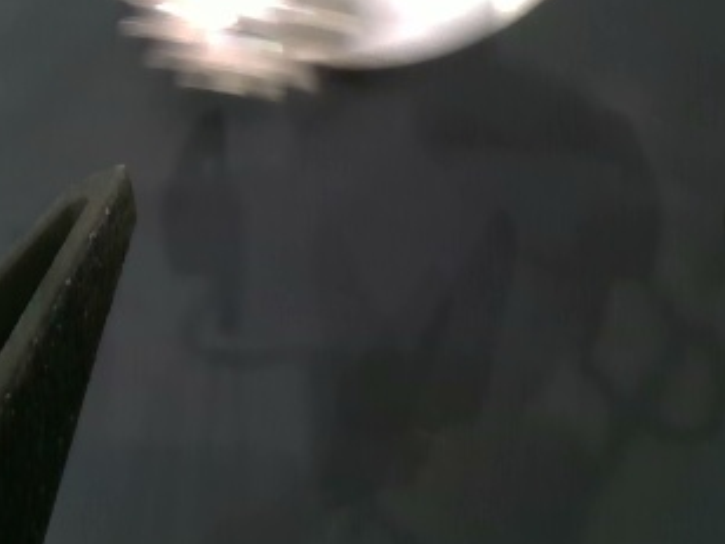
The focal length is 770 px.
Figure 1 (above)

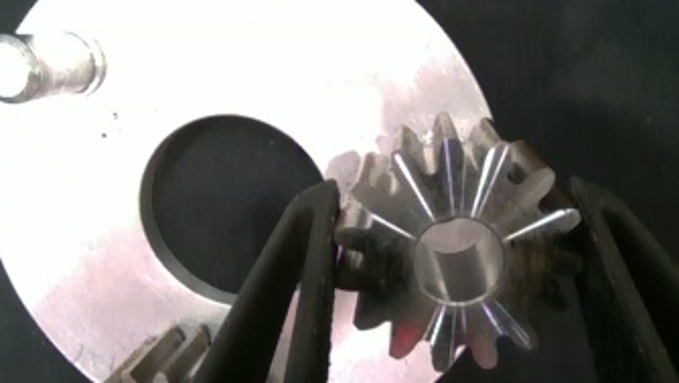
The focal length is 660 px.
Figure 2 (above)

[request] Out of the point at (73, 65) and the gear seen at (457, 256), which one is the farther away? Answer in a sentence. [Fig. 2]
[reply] The point at (73, 65) is the more distant one.
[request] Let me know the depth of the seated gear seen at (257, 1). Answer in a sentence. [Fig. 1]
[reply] It's roughly 15.4 centimeters from the lens.
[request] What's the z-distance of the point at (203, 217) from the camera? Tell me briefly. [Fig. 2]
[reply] Looks like 17.9 centimeters.
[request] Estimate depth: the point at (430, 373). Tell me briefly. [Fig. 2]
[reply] Around 17.2 centimeters.
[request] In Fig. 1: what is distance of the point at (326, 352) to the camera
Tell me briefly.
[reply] Around 22.4 centimeters.
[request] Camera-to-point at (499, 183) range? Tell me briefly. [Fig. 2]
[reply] Looks like 10.5 centimeters.
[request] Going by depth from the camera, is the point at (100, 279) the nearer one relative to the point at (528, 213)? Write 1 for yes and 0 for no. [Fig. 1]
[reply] 1
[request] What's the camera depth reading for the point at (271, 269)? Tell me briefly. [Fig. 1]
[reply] Maybe 21.5 centimeters.
